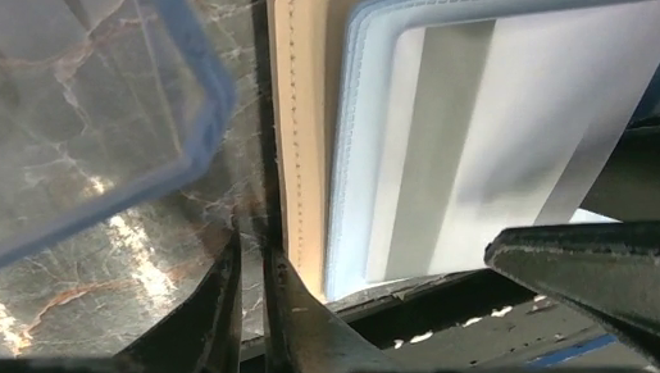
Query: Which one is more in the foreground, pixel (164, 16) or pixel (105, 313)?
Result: Should be pixel (164, 16).
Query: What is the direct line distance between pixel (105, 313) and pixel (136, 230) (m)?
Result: They're about 0.033 m apart.
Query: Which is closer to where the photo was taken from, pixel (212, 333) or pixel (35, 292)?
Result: The closer one is pixel (212, 333).
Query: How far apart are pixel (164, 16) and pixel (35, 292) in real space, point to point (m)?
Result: Somewhere around 0.080 m.
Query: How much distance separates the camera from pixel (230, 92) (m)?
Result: 0.112 m, roughly.
